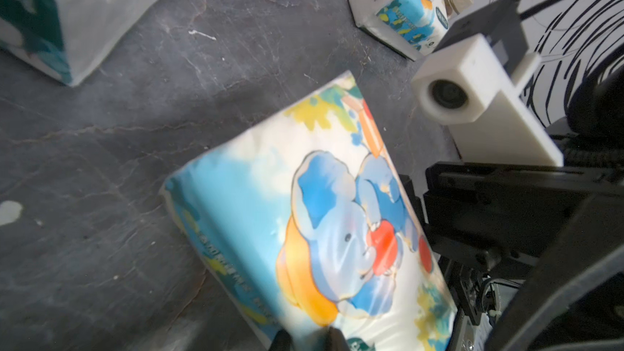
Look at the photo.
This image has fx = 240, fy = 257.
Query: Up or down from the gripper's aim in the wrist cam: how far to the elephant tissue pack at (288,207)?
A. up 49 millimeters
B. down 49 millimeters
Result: A
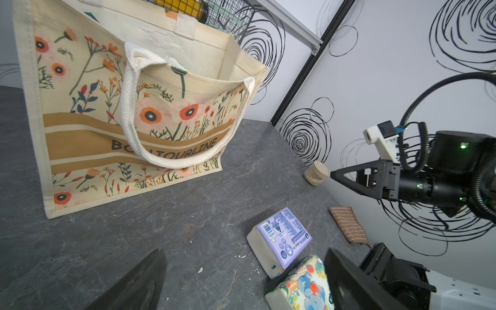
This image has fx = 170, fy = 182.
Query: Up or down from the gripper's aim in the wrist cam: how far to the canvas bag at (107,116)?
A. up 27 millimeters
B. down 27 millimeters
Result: A
